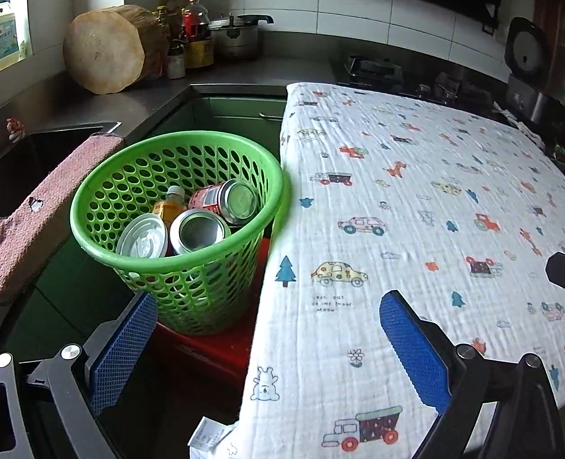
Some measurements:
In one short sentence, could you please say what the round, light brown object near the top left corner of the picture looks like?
It looks like a thick round slab of wood, such as a chopping block.

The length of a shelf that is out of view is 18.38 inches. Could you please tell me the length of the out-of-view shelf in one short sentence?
The shelf is 18.38 inches long.

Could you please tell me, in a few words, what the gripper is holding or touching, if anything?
Nothing at all

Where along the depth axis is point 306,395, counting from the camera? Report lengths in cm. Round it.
16

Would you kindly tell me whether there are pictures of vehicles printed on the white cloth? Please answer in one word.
Yes

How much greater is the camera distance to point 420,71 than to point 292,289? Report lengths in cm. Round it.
80

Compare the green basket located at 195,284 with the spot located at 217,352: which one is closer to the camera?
green basket

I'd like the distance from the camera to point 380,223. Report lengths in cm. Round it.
29

